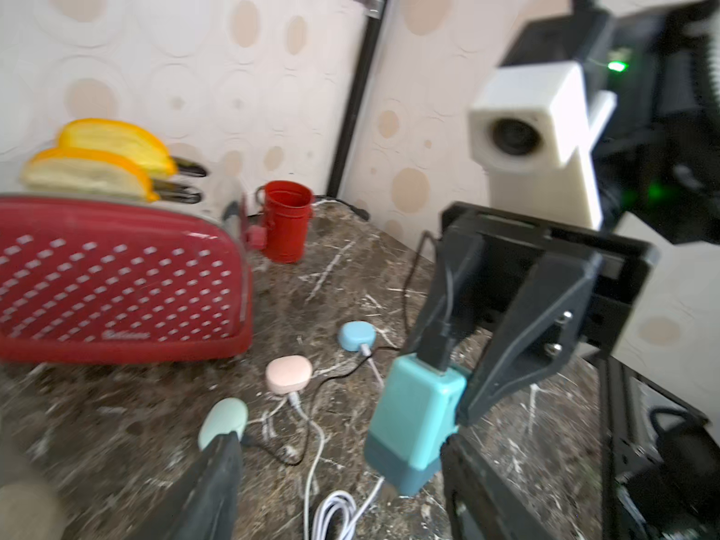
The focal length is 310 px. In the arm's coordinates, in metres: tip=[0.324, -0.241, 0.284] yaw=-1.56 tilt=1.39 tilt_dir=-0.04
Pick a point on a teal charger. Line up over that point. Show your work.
Teal charger: at (413, 417)
Spot straight below the gripper: below the picture
Error right in the picture ≈ 0.033 m
Error up in the picture ≈ 0.020 m
Picture right, in the arm's axes = (cos(yaw), sin(yaw)) = (cos(-1.56), sin(-1.56)) = (0.011, -1.000)
Picture up, in the arm's axes = (-sin(yaw), cos(yaw)) = (1.000, 0.011)
Move = error right * picture right + error up * picture up = 0.033 * (0.011, -1.000) + 0.020 * (1.000, 0.011) = (0.020, -0.033) m
Goal = tip + move = (0.324, -0.241) + (0.020, -0.033) = (0.344, -0.274) m
Distance to move = sqrt(0.020^2 + (-0.033)^2) = 0.039 m
Lined up already (within 0.02 m)? 0.039 >= 0.02, so no
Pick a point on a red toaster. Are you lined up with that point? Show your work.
Red toaster: at (104, 280)
Spot straight below the gripper: below the picture
Error right in the picture ≈ -0.200 m
Error up in the picture ≈ 0.193 m
Picture right, in the arm's axes = (cos(yaw), sin(yaw)) = (cos(-1.56), sin(-1.56)) = (0.011, -1.000)
Picture up, in the arm's axes = (-sin(yaw), cos(yaw)) = (1.000, 0.011)
Move = error right * picture right + error up * picture up = -0.200 * (0.011, -1.000) + 0.193 * (1.000, 0.011) = (0.191, 0.202) m
Goal = tip + move = (0.324, -0.241) + (0.191, 0.202) = (0.515, -0.039) m
Distance to move = sqrt(0.191^2 + 0.202^2) = 0.278 m
Lined up (within 0.02 m)? 0.278 >= 0.02, so no
